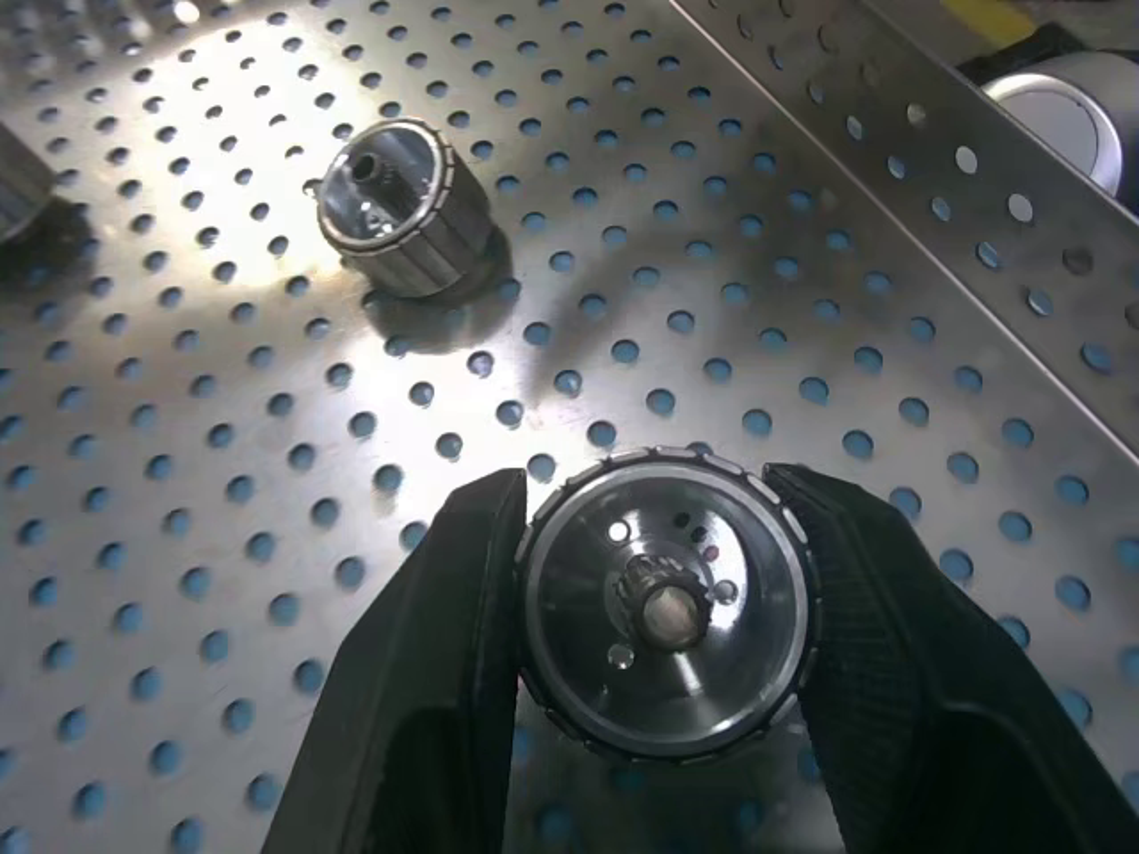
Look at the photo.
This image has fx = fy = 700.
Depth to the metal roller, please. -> approx. 9.0 centimetres
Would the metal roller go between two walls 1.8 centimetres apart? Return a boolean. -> false
